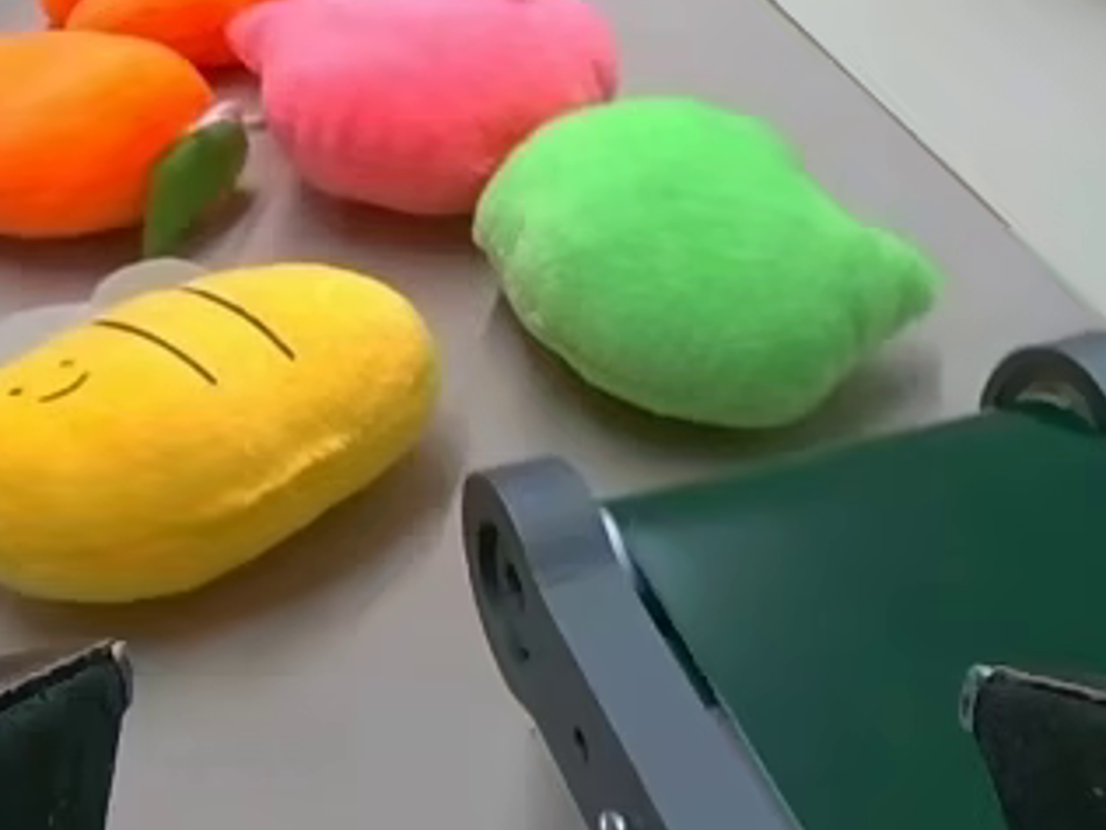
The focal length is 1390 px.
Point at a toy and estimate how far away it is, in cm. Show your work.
Pixel: (411, 75)
Opposite edges: (280, 147), (585, 6)
Size in the image = sqrt((585 - 280)**2 + (147 - 6)**2) = 336 px
True size ~ 8.9 cm
Depth = focal length * true size / size in the image = 1390 * 8.9 / 336 = 36.8 cm
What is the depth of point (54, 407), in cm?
25.9
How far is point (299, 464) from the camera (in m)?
0.27
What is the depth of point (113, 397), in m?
0.26
